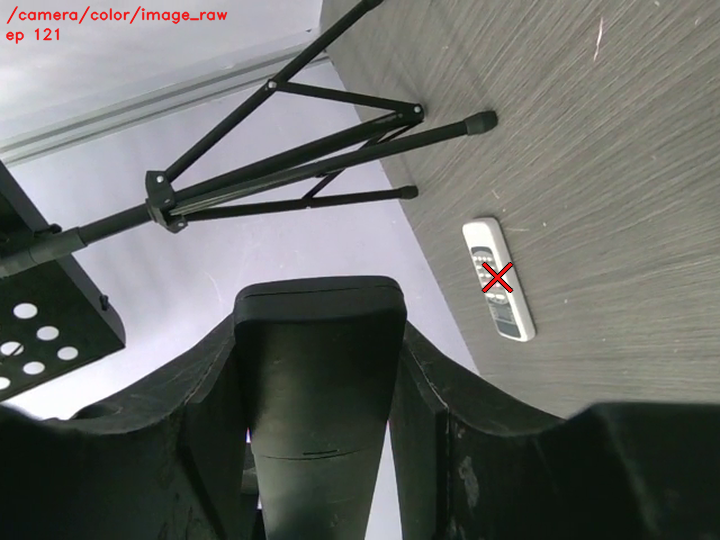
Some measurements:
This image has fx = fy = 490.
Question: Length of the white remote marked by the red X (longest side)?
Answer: Maybe 13.6 cm.

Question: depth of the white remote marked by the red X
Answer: Roughly 49.6 cm.

